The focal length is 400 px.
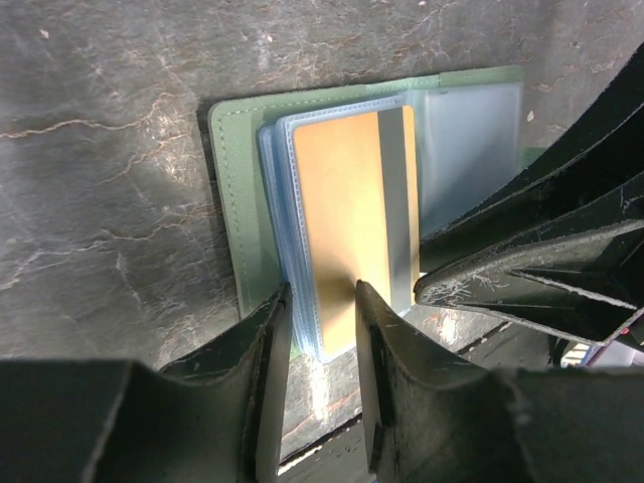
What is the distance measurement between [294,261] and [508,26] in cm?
15.7

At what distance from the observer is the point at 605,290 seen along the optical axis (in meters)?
0.148

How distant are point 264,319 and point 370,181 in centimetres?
6.9

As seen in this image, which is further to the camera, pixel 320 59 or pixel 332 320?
pixel 332 320

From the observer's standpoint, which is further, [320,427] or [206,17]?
[320,427]

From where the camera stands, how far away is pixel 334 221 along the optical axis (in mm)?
142

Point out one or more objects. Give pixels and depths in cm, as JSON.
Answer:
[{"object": "tan-gold card", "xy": [347, 211], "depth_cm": 14.5}, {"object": "card holder", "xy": [233, 192], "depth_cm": 12.6}]

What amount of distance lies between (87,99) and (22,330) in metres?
0.064

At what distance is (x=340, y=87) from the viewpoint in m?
0.139

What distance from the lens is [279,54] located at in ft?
0.406

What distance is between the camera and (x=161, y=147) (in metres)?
0.111

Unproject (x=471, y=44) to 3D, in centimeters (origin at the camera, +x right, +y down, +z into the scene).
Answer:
(6.5, -9.0, 17.7)

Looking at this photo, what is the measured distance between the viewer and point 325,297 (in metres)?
0.151

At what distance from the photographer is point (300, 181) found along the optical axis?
12.9cm

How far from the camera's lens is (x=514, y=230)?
164 millimetres

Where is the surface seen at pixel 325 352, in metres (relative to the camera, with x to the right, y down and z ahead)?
(-0.001, 0.045, 0.161)

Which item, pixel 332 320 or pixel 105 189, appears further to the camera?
pixel 332 320

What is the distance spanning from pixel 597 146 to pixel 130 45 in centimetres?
15.5
